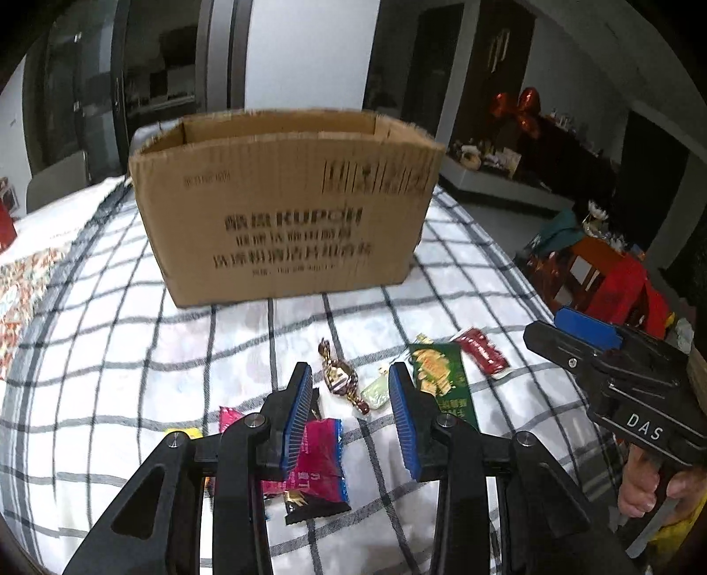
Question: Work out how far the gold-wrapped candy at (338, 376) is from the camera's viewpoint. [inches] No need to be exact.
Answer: approx. 7 inches

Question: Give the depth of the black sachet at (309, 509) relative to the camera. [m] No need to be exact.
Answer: approx. 0.13 meters

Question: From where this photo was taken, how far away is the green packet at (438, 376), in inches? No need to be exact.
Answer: approx. 8 inches

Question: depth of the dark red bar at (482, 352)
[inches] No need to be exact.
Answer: approx. 9 inches

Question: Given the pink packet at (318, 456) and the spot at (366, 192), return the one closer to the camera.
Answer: the pink packet at (318, 456)

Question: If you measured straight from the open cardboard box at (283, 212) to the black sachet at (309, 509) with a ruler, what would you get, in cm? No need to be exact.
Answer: approx. 20 centimeters

